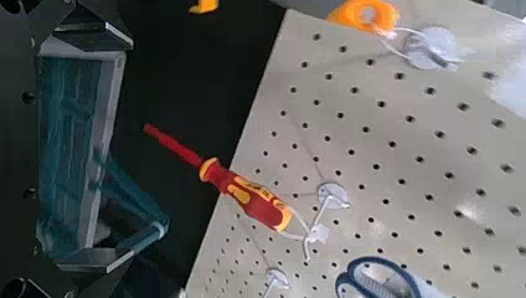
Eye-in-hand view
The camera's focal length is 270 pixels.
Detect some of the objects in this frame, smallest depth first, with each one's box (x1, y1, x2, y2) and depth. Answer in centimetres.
yellow plastic object: [328, 0, 399, 34]; 16.1 cm
red and yellow screwdriver: [144, 124, 293, 232]; 24.6 cm
white pegboard: [187, 0, 526, 298]; 25.3 cm
white hook: [279, 183, 351, 261]; 30.6 cm
white hook: [263, 268, 290, 298]; 39.5 cm

